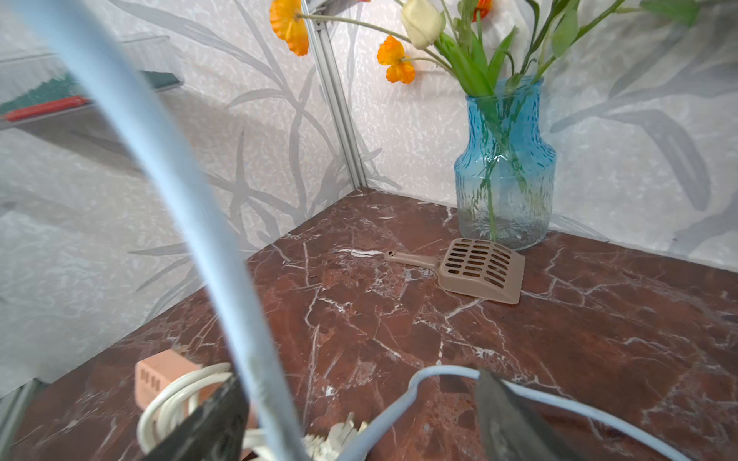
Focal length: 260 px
How far from the camera would you say the slotted scoop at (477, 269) is in centimetres? Digits only.
33.0
Gripper-to-vase alignment offset, please. Give it in centimetres. Digits only. Positive means right and up.
[18.7, 0.9]
what's the forward distance to the vase from the fingertips along the gripper's pointing direction
Give it in centimetres. Digits only.
27.8
Which direction, left or right, aligns the end effector with the slotted scoop?
right
